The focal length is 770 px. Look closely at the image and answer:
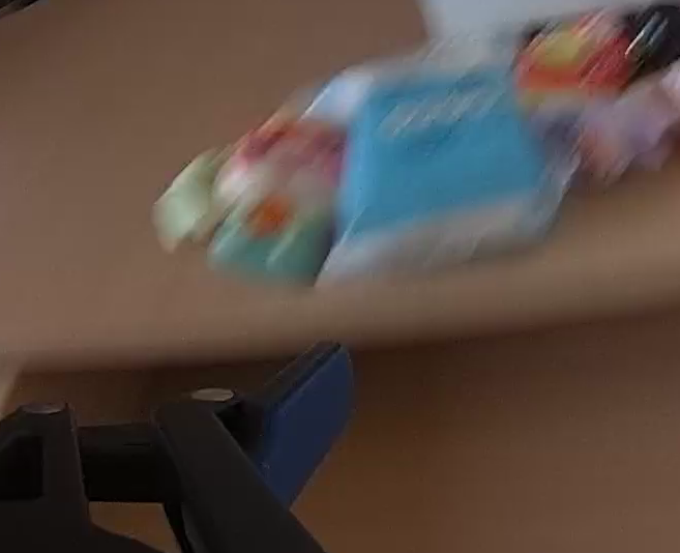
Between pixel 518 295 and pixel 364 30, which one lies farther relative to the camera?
pixel 364 30

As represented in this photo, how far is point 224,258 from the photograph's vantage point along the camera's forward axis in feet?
0.902

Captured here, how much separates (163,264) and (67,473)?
10.00 inches

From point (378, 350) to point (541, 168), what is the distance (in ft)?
0.615

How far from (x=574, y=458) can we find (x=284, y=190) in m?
0.173

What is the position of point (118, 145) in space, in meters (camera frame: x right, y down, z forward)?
(-0.130, -0.071, 0.430)

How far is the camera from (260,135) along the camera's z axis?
11.80 inches

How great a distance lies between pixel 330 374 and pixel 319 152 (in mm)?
171

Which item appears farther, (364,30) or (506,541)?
(364,30)

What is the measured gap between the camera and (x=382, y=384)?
1.303ft

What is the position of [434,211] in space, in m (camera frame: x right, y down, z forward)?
(0.030, -0.021, 0.244)

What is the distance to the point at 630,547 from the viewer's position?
28.7 centimetres

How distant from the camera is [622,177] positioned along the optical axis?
25.9 cm

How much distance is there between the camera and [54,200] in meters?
0.414

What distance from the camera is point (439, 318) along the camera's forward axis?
26.1 centimetres

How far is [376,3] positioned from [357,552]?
317mm

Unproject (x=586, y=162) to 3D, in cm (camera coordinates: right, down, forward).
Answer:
(8.4, -3.9, 25.3)

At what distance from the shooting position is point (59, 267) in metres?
0.361

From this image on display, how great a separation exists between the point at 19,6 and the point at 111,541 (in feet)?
2.855

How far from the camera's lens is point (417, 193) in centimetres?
24.6
